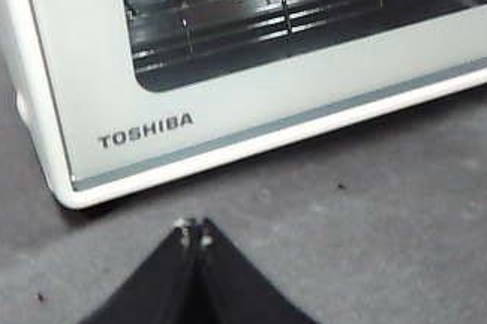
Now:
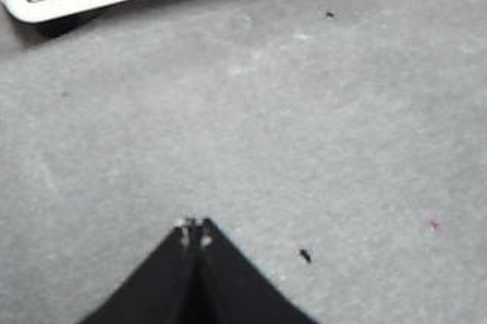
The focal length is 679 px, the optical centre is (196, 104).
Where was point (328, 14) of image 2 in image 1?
[340, 186]
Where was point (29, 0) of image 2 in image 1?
[75, 190]
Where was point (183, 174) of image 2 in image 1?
out of view
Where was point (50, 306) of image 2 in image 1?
out of view
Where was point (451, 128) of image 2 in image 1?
[459, 292]
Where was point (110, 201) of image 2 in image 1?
out of view
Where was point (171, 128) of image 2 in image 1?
hidden
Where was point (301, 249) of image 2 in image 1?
out of view
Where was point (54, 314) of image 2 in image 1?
out of view
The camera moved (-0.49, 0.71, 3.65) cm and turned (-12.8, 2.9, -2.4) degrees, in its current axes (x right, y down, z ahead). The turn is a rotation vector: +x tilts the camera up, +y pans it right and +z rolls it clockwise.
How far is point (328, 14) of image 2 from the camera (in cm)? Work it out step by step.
Same point in image 1: (340, 186)
Lens distortion: small
With the camera's turn undone = (340, 186) rotated by (12.8, -2.9, 2.4) degrees = (304, 39)
Shift in y = 39 - 14 = 25 px
Pixels from centre = 39 - 104 = -65 px
Depth = (focal length * move down - pixels from centre * move ahead) / shift = (679 * 0.71 - (-65) * 3.65) / 25 = (482.09 - (-237.25)) / 25 = 719.34 / 25 = 28.8 cm
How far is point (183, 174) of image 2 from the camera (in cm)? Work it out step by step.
Same point in image 1: out of view, so can't triangulate
Depth by eye ~ 23.0 cm
